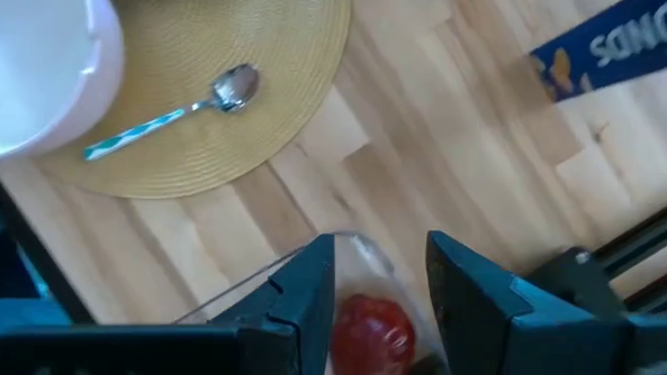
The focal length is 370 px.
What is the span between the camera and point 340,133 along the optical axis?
33.9 cm

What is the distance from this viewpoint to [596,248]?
0.33 meters

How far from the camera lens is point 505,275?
0.247ft

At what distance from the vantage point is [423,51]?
333 mm

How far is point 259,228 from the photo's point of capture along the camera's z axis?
13.60 inches

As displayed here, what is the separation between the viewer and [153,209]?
349 millimetres

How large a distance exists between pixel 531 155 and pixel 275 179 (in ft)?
0.78

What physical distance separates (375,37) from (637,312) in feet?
1.12

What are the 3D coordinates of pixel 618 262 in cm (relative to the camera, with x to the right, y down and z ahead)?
(25.7, 6.8, 31.8)

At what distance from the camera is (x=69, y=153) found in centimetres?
35.0

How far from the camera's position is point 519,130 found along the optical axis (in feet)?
1.09

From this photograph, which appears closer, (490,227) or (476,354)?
(476,354)

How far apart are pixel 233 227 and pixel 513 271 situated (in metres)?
0.27

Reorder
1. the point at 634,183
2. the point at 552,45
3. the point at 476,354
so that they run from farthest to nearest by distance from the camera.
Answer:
the point at 634,183 > the point at 552,45 > the point at 476,354

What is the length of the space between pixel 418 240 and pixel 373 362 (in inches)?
4.55

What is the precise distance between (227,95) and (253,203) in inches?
3.93

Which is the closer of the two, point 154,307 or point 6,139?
point 6,139

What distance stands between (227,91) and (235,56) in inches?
1.46

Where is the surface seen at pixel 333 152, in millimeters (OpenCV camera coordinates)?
(0, -33, 340)

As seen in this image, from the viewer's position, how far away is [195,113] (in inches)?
13.36

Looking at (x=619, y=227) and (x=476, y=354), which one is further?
(x=619, y=227)

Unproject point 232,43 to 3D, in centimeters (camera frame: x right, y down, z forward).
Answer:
(-9.3, -13.3, 33.8)

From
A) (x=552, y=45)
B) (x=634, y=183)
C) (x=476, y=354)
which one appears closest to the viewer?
(x=476, y=354)
